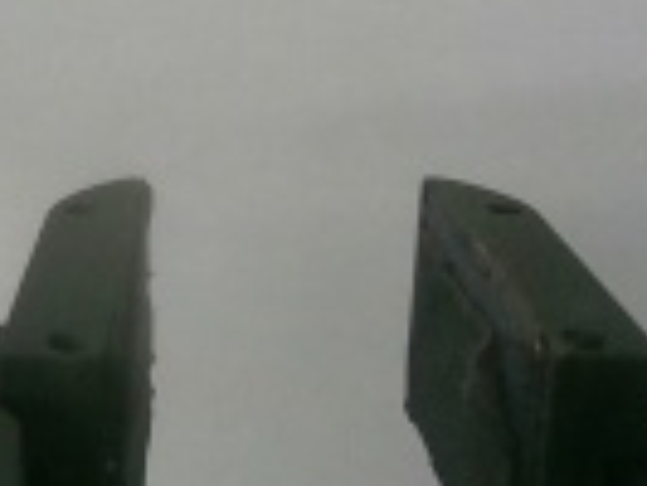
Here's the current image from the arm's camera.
Along the camera's viewing axis, the surface at <508, 366> is 83 millimetres out.
Along the camera's viewing axis, the surface at <114, 357> is 76 millimetres out.
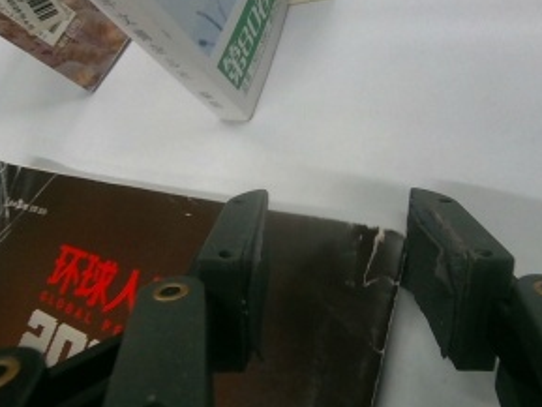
Along the camera's viewing axis, the surface at <34, 184> is 203 millimetres out.
Along the camera's viewing axis, the surface at <128, 280> is 144 millimetres out.
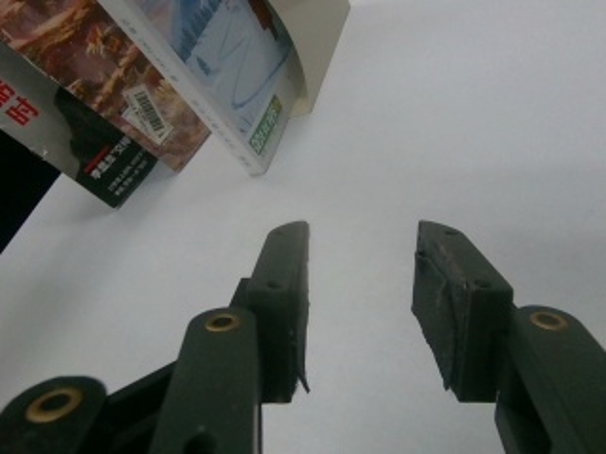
Along the camera's viewing axis, the surface at <23, 379> is 308 millimetres out.
Along the camera's viewing axis, the surface at <317, 371> is 190 millimetres out.
